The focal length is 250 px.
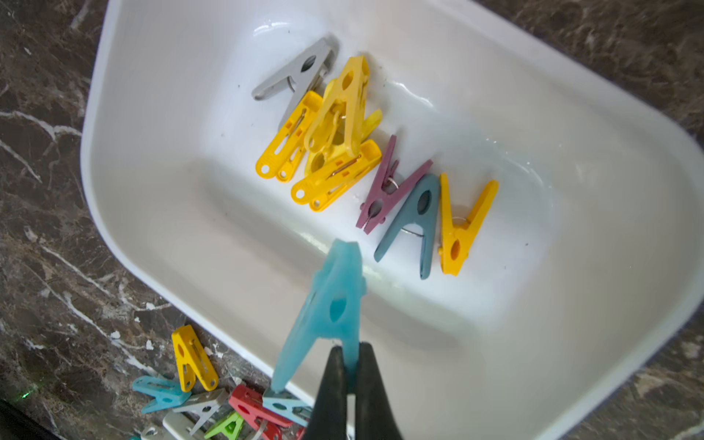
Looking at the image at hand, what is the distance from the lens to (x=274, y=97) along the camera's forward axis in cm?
15.9

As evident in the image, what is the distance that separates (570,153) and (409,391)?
140mm

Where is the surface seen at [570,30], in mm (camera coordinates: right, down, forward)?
(113, -90, 126)

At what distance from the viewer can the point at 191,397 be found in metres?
0.227

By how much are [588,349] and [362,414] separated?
10.1 centimetres

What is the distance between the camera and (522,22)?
0.129 m

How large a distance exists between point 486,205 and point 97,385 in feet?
1.300

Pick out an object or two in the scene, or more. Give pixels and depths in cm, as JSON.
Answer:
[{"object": "storage box", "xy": [125, 235], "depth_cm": 13.1}, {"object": "teal clothespin", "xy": [331, 305], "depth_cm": 7.6}]

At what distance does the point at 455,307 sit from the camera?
16.2cm

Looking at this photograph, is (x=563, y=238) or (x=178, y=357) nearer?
(x=563, y=238)

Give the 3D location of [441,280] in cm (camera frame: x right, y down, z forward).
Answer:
(5.9, 3.7, 16.0)

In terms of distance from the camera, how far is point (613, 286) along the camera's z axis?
3.95 inches

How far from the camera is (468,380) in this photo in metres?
0.144

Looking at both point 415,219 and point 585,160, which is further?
point 415,219

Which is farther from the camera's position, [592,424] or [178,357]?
[178,357]

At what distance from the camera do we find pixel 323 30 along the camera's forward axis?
0.463 ft

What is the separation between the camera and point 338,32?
13.7cm

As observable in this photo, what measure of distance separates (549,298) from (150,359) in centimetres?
32.2
